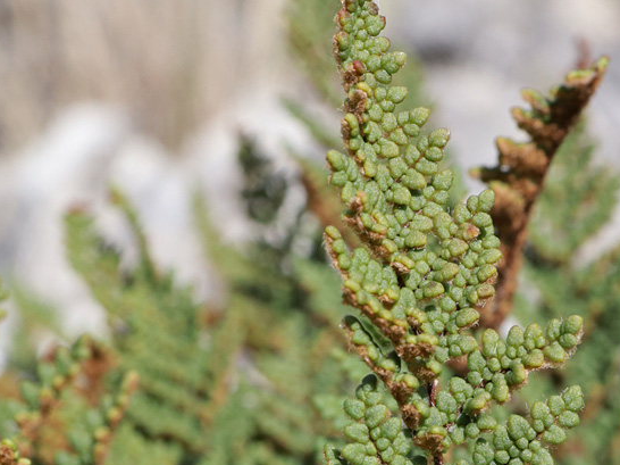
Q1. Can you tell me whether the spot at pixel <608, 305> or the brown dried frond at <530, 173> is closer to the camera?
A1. It looks like the brown dried frond at <530, 173> is nearer.

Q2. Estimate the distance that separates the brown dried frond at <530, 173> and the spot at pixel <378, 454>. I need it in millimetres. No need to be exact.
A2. I'd say 49 mm.

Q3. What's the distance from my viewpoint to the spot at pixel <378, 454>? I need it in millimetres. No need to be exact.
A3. 121 mm or so.

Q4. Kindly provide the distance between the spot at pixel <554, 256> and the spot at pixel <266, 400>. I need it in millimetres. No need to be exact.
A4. Approximately 42 mm.

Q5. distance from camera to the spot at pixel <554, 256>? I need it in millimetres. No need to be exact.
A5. Looks like 199 mm.

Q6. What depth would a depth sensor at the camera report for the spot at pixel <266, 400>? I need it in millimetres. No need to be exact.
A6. It's roughly 201 mm from the lens.

